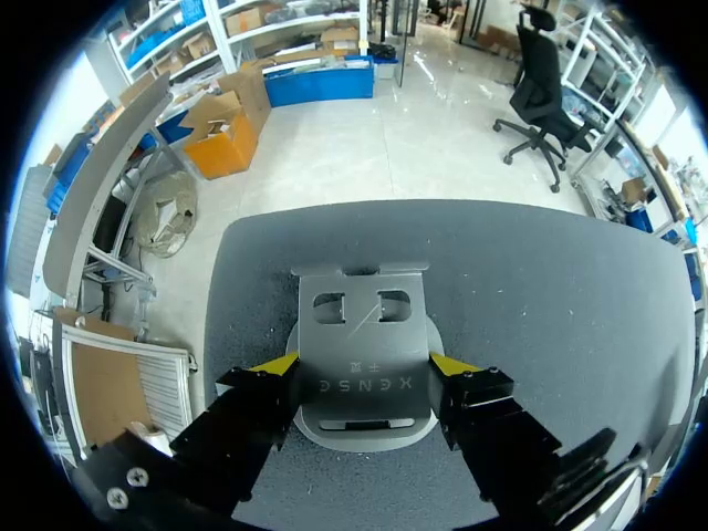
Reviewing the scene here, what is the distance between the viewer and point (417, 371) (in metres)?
0.095

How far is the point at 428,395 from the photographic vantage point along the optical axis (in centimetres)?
9.1

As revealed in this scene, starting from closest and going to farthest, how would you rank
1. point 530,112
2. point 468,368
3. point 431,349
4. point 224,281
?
point 468,368
point 431,349
point 224,281
point 530,112

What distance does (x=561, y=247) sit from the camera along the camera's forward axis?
0.140m

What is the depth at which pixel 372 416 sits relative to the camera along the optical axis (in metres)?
0.088

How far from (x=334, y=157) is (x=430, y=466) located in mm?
1325

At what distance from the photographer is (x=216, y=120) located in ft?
3.156

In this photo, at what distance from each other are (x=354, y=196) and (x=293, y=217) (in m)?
0.984

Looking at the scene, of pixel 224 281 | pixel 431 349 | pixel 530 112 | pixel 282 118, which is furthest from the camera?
pixel 282 118

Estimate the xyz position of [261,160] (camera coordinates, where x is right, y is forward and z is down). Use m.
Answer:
(-0.619, 1.188, -0.680)

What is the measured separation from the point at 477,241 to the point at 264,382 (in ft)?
0.473

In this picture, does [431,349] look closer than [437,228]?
Yes

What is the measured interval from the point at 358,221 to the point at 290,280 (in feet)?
0.185

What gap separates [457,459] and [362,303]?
110 mm

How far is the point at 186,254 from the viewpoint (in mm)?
995

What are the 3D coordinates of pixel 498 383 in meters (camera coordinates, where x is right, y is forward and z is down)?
(0.046, 0.064, 0.038)

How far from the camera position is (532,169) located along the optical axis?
46.49 inches

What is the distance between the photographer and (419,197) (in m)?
1.072

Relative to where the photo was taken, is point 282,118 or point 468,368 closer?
point 468,368

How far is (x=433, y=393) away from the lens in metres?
0.087

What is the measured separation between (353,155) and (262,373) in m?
1.292

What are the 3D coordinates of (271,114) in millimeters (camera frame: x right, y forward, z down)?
(-707, 1367, -1216)

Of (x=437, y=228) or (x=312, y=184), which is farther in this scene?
(x=312, y=184)
